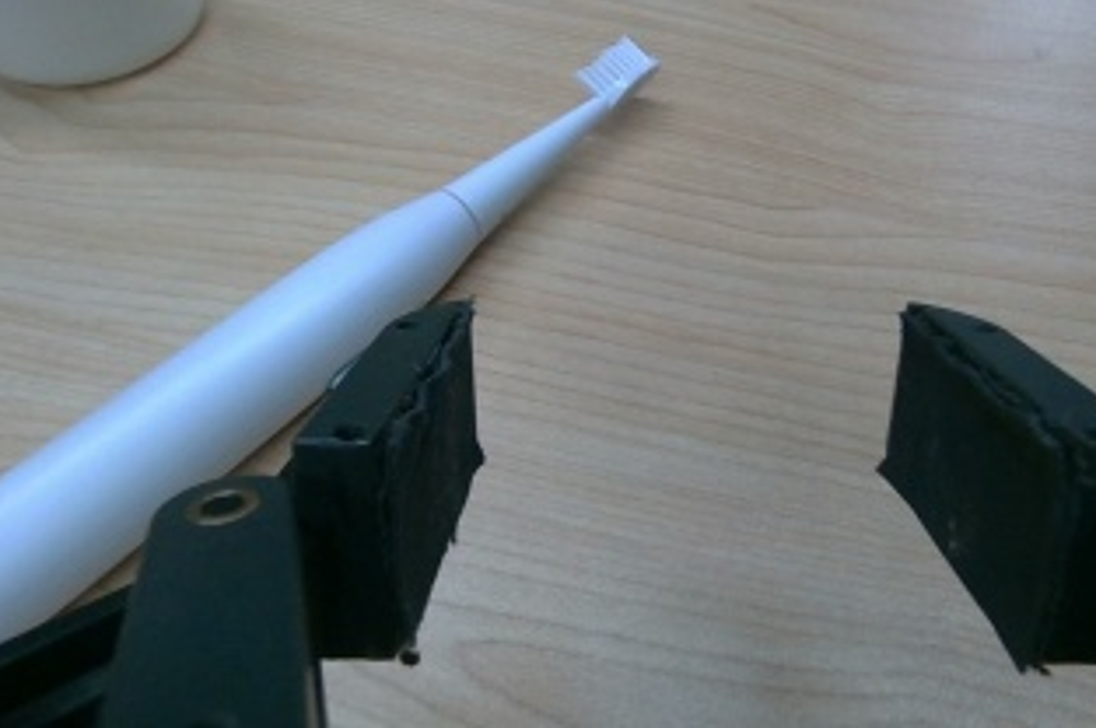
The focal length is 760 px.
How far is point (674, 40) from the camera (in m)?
0.254
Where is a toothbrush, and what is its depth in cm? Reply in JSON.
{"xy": [8, 558], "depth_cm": 12.9}
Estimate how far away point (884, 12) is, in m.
0.265
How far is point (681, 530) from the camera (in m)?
0.151
